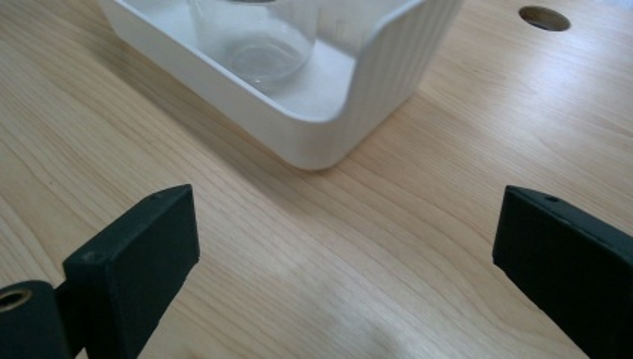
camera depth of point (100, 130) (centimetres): 20
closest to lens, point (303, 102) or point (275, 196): point (275, 196)
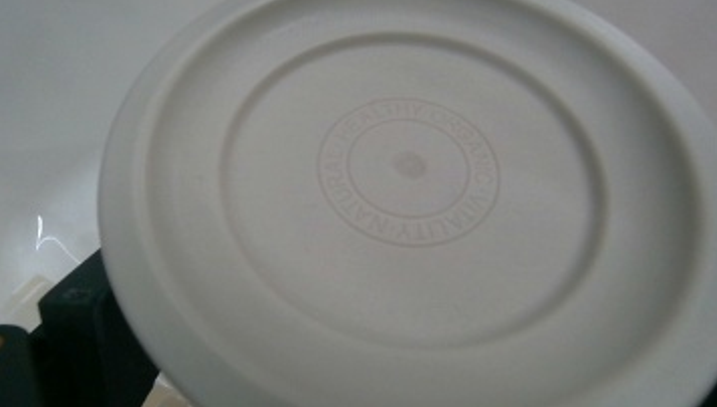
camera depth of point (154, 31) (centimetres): 15
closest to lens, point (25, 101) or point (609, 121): point (609, 121)
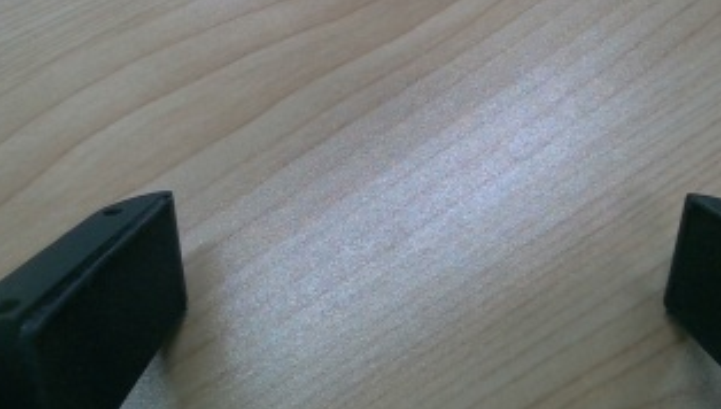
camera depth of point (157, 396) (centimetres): 9
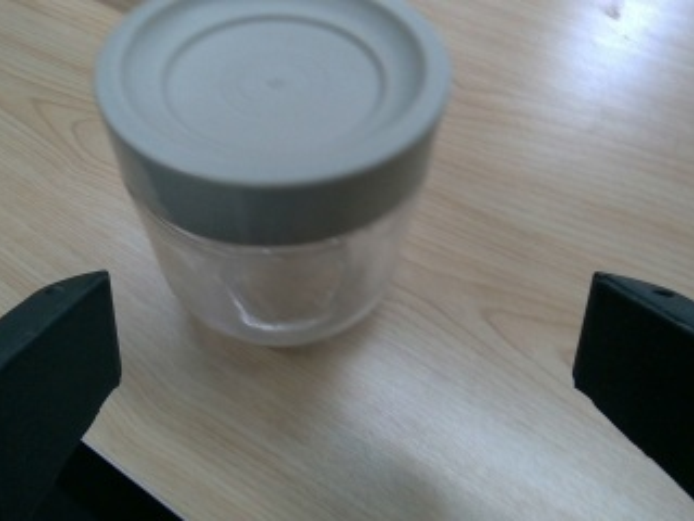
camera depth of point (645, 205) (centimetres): 21
